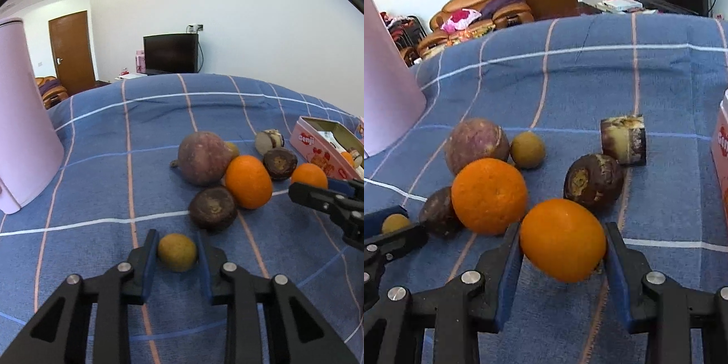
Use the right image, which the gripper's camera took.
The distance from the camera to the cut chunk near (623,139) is 15 cm.
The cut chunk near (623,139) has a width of 3 cm.
